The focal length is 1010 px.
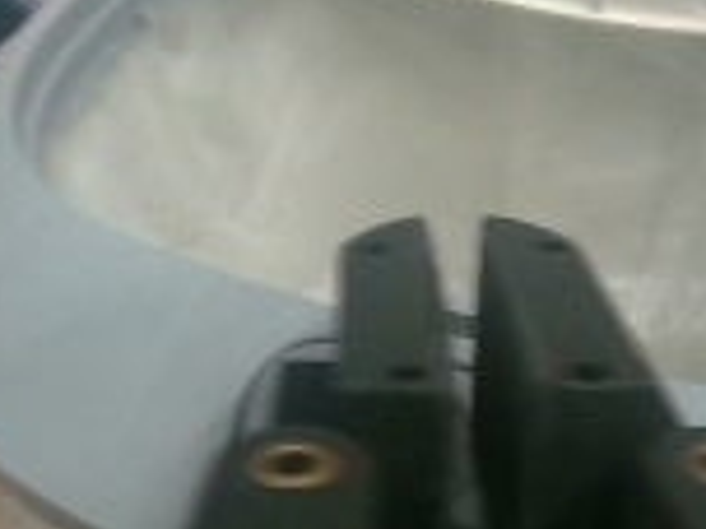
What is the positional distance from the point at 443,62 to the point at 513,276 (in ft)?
0.568

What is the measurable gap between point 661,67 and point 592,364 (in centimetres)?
17.1

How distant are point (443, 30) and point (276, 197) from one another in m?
0.066

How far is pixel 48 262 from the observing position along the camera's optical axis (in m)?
0.131

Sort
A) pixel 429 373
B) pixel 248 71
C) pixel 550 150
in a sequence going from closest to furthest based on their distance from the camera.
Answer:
pixel 429 373, pixel 248 71, pixel 550 150

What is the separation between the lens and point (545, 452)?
81 millimetres

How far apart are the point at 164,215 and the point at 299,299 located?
11.8cm

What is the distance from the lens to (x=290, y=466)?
75 mm

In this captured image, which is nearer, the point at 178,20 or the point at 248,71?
the point at 178,20

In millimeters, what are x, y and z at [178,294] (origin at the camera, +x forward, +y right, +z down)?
(125, -21, 4)

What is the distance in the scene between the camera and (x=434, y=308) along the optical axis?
9.5cm

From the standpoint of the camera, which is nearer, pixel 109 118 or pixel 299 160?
pixel 109 118

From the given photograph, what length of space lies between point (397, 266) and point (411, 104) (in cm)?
18.1

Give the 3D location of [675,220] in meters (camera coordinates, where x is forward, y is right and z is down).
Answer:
(0.278, 0.089, -0.012)

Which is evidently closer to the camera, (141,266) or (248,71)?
(141,266)

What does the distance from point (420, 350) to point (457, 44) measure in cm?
17.8

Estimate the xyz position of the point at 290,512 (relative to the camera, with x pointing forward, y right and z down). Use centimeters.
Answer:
(6.8, -0.4, 1.7)

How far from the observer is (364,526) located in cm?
6.7

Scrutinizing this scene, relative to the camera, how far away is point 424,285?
0.099m

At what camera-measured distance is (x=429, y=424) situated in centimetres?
8.2

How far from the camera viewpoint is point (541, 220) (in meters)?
0.293

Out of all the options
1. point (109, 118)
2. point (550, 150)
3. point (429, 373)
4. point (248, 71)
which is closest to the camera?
point (429, 373)

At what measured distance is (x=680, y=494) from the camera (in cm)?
7.0
